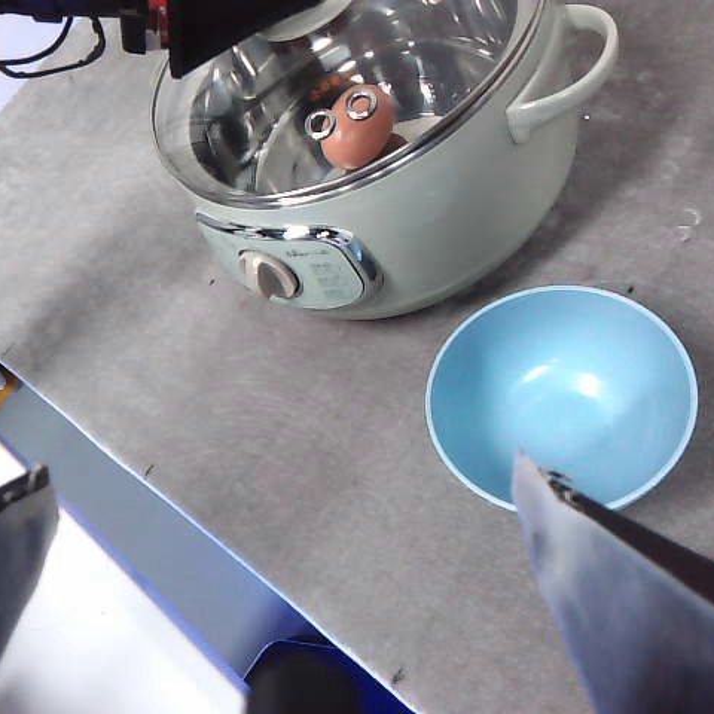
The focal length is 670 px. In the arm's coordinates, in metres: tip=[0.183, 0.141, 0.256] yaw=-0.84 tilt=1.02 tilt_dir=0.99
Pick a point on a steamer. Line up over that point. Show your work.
Steamer: at (399, 223)
Going straight down, the gripper lands at: (483, 679)
Gap right in the image ≈ 0.005 m (measured parallel to the ground, though from here the point appears left of the landing spot)
Gap up in the image ≈ 0.199 m
Image right, in the arm's axes = (cos(yaw), sin(yaw)) = (cos(-0.84), sin(-0.84)) = (0.667, -0.745)
Image up, in the arm's axes = (-sin(yaw), cos(yaw)) = (0.745, 0.667)
Move = gap right × image right + gap up × image up = 0.005 × (0.667, -0.745) + 0.199 × (0.745, 0.667) = (0.152, 0.129) m
Goal = tip + move = (0.183, 0.141) + (0.152, 0.129) = (0.335, 0.270) m
Distance to move = √(0.152² + 0.129²) = 0.199 m
Lined up before moving (within 0.02 m)? 0.199 ≥ 0.02, so no
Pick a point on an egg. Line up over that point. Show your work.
Egg: at (357, 130)
Going straight down, the gripper lands at: (483, 679)
Gap right in the image ≈ -0.016 m
Gap up in the image ≈ 0.301 m
Image right, in the arm's axes = (cos(yaw), sin(yaw)) = (cos(-0.84), sin(-0.84)) = (0.667, -0.745)
Image up, in the arm's axes = (-sin(yaw), cos(yaw)) = (0.745, 0.667)
Move = gap right × image right + gap up × image up = -0.016 × (0.667, -0.745) + 0.301 × (0.745, 0.667) = (0.214, 0.213) m
Goal = tip + move = (0.183, 0.141) + (0.214, 0.213) = (0.397, 0.354) m
Distance to move = √(0.214² + 0.213²) = 0.302 m
Lined up before moving (within 0.02 m)? 0.302 ≥ 0.02, so no
